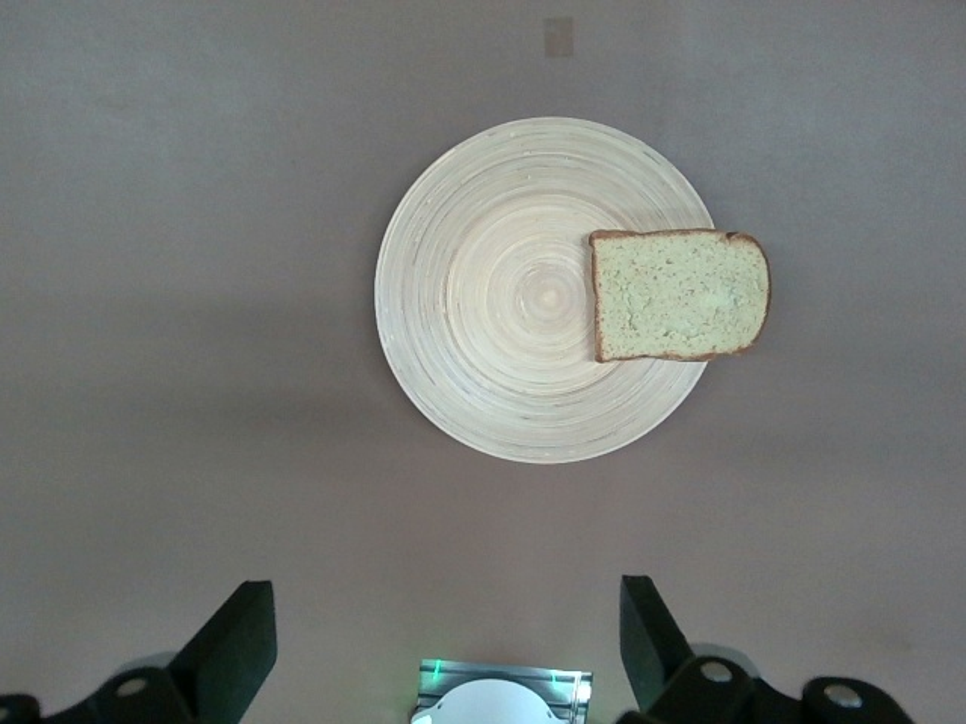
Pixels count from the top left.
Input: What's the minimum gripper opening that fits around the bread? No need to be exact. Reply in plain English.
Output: I'd say 6 inches.
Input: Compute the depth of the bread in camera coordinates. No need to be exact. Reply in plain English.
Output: The bread sits about 19 inches away.
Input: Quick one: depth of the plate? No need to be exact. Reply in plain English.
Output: Approximately 21 inches.
